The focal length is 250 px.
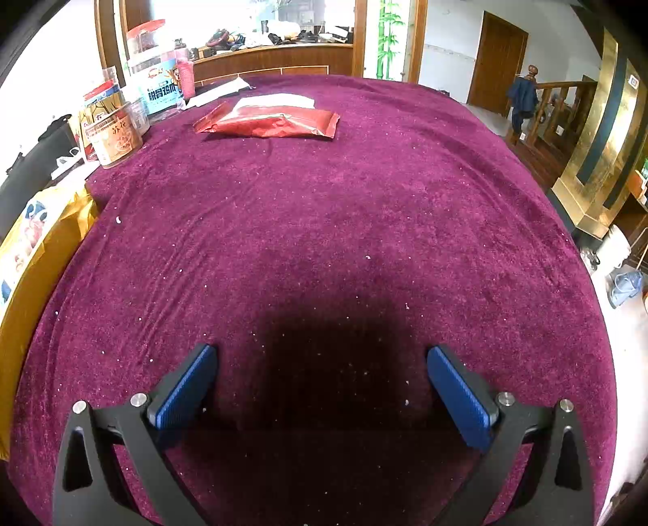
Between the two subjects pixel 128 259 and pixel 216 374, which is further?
pixel 128 259

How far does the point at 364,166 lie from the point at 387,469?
8.74 inches

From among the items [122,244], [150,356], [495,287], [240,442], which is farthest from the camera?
[122,244]

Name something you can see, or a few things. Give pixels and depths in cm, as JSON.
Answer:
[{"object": "flat red foil pouch", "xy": [276, 120], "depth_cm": 23.7}]

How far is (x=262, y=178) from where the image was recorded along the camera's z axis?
0.197 meters

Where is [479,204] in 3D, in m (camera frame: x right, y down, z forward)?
(0.138, -0.060, 0.182)

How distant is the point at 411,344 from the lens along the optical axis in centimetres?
11.5

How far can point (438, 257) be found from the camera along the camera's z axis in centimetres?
14.7

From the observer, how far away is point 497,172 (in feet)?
0.699

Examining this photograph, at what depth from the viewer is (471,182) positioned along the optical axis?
0.670ft

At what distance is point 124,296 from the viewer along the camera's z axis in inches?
5.03

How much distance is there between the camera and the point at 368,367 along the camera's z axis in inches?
4.29

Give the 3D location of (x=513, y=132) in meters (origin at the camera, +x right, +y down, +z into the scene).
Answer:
(2.245, -1.660, 1.920)

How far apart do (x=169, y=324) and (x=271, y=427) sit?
0.260 ft

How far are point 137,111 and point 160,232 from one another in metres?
0.347

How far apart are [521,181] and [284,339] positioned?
301mm

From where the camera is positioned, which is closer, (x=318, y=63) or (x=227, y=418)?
(x=227, y=418)

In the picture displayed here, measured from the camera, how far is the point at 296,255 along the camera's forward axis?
0.148 metres
